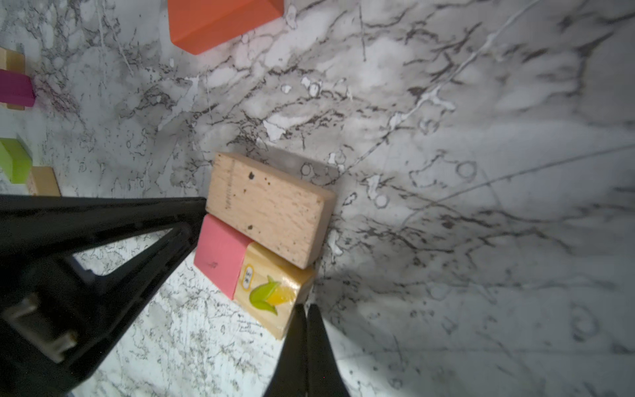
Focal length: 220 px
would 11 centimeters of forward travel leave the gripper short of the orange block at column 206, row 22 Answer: no
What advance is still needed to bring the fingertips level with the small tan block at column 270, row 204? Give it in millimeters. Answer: Around 19 millimeters forward.
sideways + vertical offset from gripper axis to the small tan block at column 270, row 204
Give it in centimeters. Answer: The gripper should go 1.5 centimeters to the left and 4.1 centimeters up.
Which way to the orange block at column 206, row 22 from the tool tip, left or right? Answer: left
